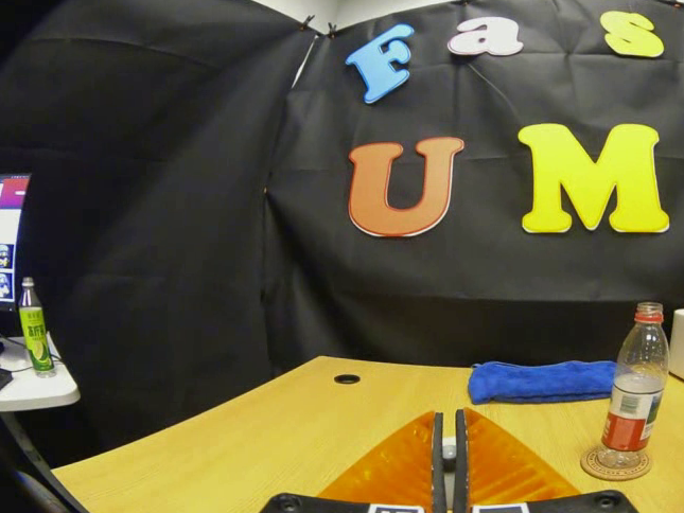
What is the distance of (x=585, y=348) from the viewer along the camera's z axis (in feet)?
1.739

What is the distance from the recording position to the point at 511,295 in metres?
0.617

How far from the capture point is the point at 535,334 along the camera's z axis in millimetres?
588

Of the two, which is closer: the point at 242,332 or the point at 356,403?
the point at 356,403

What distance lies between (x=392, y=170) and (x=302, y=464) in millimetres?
769

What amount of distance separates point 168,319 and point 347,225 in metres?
0.543

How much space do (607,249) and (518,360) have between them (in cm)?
33.7

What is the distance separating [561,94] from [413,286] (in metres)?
0.676

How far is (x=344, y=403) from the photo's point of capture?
503 millimetres

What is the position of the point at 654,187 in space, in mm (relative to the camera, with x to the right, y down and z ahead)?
(651, -192, 474)

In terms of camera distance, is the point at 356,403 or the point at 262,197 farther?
the point at 262,197

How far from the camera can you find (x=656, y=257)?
46.1cm

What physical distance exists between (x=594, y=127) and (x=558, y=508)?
0.849m

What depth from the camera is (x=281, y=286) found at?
95.7 cm

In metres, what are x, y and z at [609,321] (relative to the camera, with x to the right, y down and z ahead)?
(0.528, 0.152, 0.506)

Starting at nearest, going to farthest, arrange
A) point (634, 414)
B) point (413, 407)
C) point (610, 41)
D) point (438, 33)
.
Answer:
1. point (634, 414)
2. point (413, 407)
3. point (610, 41)
4. point (438, 33)

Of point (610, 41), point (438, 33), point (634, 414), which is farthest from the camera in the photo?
point (438, 33)

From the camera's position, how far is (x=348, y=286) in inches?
32.91

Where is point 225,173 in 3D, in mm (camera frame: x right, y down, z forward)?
(-354, -266, 913)

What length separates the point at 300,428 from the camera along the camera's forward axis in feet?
1.355

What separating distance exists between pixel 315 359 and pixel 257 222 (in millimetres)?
480

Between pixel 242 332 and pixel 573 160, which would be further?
pixel 242 332

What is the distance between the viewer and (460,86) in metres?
0.807
